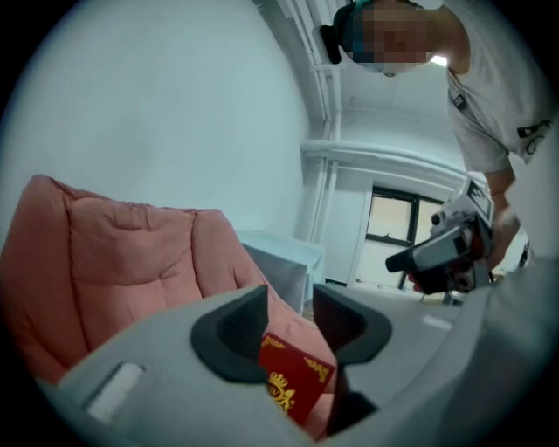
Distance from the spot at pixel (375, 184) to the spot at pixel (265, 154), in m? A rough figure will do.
2.11
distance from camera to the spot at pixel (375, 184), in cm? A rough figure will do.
209
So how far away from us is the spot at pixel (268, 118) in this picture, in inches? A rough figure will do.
39
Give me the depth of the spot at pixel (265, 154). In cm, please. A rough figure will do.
110
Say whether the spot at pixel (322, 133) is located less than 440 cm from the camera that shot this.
yes
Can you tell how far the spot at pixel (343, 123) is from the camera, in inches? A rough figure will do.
76
